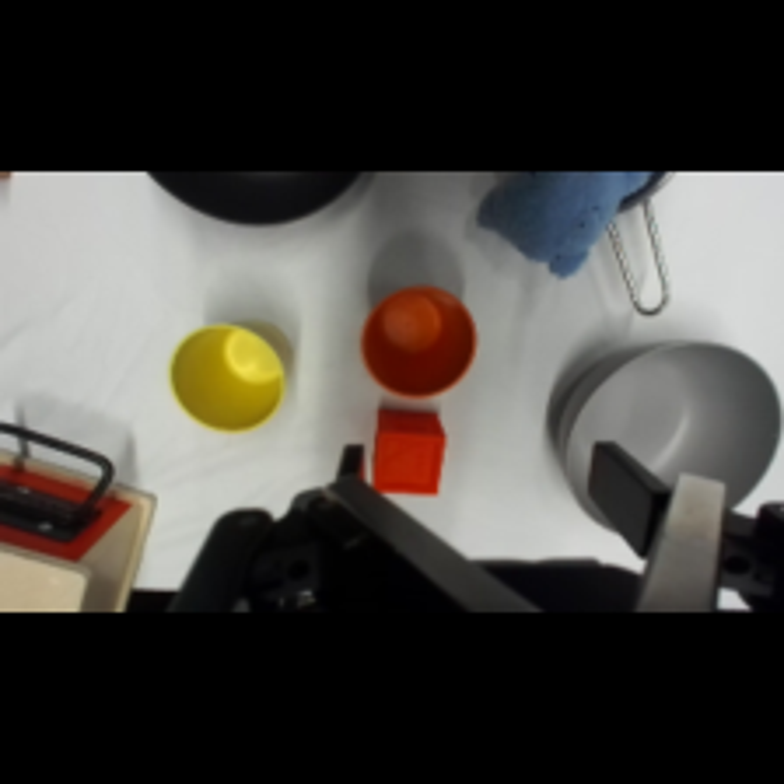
- How far would I have to move to get from the blue cloth at (558, 218) to the orange cup at (418, 341) in a straight line in cm? Return JSON.
- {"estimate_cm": 14.9}
- Tell me how wide the red cube is. Measure in cm. Return JSON.
- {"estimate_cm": 5.8}
- For my depth test, please say which of the orange cup and the blue cloth is the farther object. Return JSON.
- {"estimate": "orange cup"}
- Estimate the distance that separates the red cube at (411, 449) and the grey round bowl at (673, 411). Measure in cm. Return JSON.
- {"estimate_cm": 25.4}
